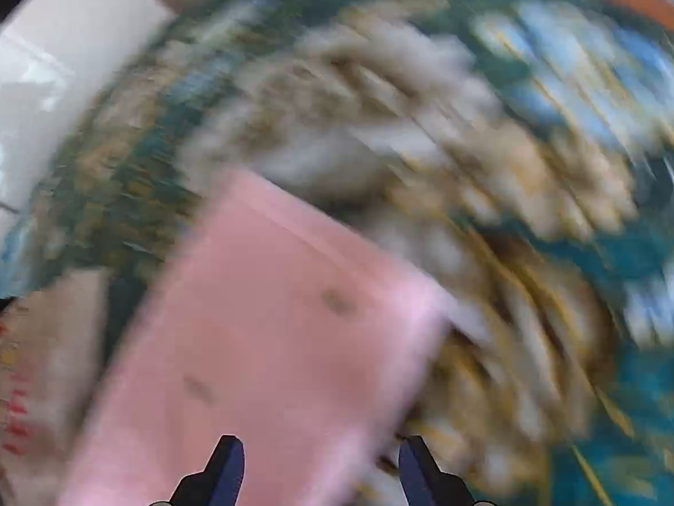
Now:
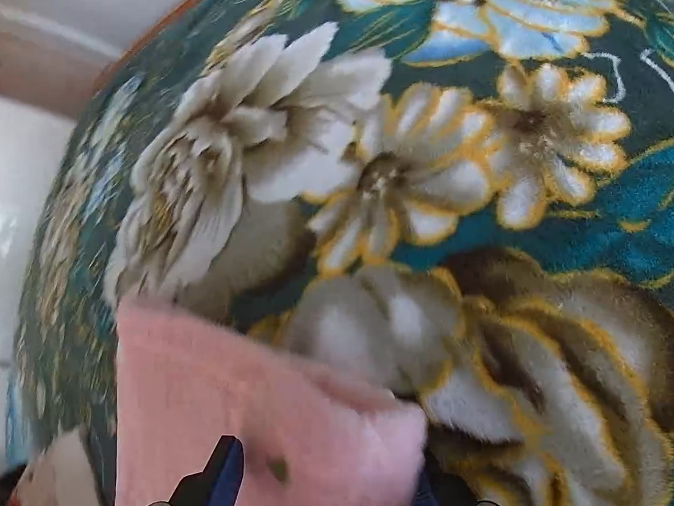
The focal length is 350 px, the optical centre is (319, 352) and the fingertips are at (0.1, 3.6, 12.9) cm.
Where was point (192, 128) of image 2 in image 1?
[319, 68]
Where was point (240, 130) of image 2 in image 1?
[363, 88]
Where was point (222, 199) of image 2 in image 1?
[329, 128]
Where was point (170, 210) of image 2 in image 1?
[277, 119]
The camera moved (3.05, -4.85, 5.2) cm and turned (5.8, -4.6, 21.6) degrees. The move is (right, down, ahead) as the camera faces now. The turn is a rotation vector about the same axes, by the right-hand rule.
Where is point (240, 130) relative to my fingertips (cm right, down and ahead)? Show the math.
Same point in image 1: (363, 88)
Lens distortion: noticeable, but triangulation still works here
Without the rotation = (363, 88) rotated by (-5.8, 4.6, -21.6) degrees = (299, 136)
Shift in x = 299 − 240 = 59 px
Pixels from centre = 299 − 319 = -20 px
Depth = (focal length × move right − pixels from centre × move ahead) ÷ shift = (350 × 3.05 − (-20) × 5.2) ÷ 59 = (1067.5 − (-104)) ÷ 59 = 1171.5 ÷ 59 = 19.9 cm
Right of the camera ≈ -5.3 cm
Down from the camera ≈ -15.1 cm
From the fingertips = (right, down, depth) − fingertips = (-5.3, -15.1, 19.9) − (0.1, 3.6, 12.9) = (-5.4, -18.7, 7.0) cm
Would the fingertips close on that exact spot? no
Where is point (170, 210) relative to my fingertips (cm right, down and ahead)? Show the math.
Same point in image 1: (277, 119)
Lens distortion: noticeable, but triangulation still works here
Without the rotation = (277, 119) rotated by (-5.8, 4.6, -21.6) degrees = (236, 193)
Shift in x = 236 − 170 = 66 px
Pixels from centre = 236 − 319 = -83 px
Depth = (focal length × move right − pixels from centre × move ahead) ÷ shift = (350 × 3.05 − (-83) × 5.2) ÷ 66 = (1067.5 − (-431.6)) ÷ 66 = 1499.1 ÷ 66 = 22.7 cm
Right of the camera ≈ -11.0 cm
Down from the camera ≈ -10.5 cm
From the fingertips = (right, down, depth) − fingertips = (-11.0, -10.5, 22.7) − (0.1, 3.6, 12.9) = (-11.1, -14.1, 9.8) cm
Would the fingertips close on that exact spot? no
